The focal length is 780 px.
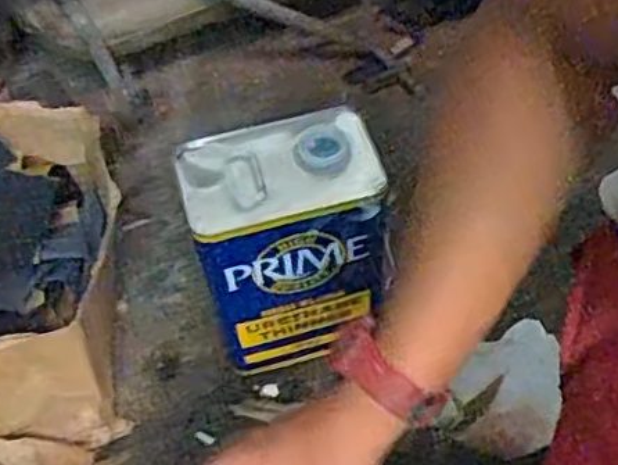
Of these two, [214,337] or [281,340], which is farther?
[214,337]

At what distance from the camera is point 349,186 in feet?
2.098

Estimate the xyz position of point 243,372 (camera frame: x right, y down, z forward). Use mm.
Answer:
(-70, 148, 820)

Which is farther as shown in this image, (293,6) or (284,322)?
(293,6)

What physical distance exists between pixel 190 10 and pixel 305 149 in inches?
13.87

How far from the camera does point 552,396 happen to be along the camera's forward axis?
79.7 centimetres

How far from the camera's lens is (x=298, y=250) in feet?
2.185

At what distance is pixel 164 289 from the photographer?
88.0 centimetres

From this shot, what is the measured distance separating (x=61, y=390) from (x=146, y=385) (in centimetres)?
10.5

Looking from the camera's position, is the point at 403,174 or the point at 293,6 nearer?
the point at 403,174

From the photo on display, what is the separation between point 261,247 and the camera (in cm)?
64.9

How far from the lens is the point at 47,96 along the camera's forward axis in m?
0.944

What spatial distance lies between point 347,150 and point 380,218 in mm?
63

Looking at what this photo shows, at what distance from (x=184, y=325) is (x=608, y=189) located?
1.654 feet

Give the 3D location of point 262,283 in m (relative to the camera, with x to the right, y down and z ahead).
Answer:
(-0.041, 0.045, 0.689)

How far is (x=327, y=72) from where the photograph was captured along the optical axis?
1.086 meters

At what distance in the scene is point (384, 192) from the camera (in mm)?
640

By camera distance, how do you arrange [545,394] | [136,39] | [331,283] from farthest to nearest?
[136,39] → [545,394] → [331,283]

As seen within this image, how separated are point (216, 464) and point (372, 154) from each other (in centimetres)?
29.0

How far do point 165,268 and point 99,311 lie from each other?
0.098 meters

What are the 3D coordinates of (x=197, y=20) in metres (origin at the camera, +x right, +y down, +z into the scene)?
(-0.131, -0.248, 0.943)

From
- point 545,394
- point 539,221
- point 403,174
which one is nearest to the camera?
point 539,221

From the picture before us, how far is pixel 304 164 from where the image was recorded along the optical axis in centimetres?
65.7
